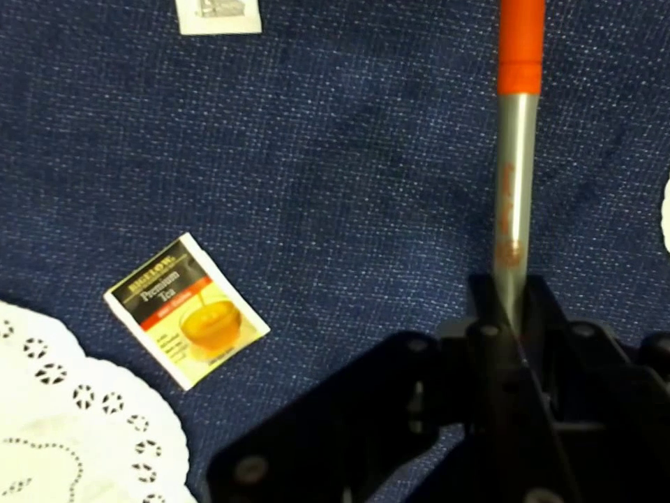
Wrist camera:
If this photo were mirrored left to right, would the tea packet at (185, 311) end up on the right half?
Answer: yes
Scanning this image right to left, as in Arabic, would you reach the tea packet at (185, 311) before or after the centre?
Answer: after
